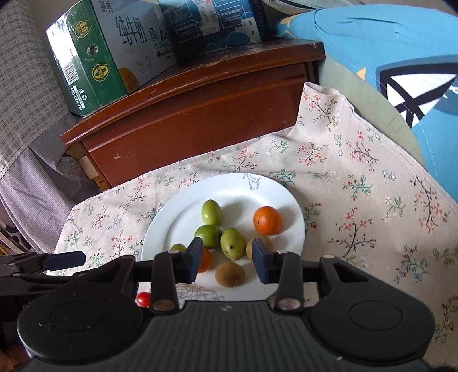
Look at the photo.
The brown kiwi at x=229, y=274: how wide? Round it. Tell me briefly.
Answer: 3 cm, roughly.
Find the distance between the plate and the camera. Round it. Tell me briefly.
Answer: It's 30 cm away.
Is the oval green fruit at x=212, y=213 or the brown kiwi at x=229, y=274 the nearer one? Tell me briefly.
Answer: Pretty sure it's the brown kiwi.
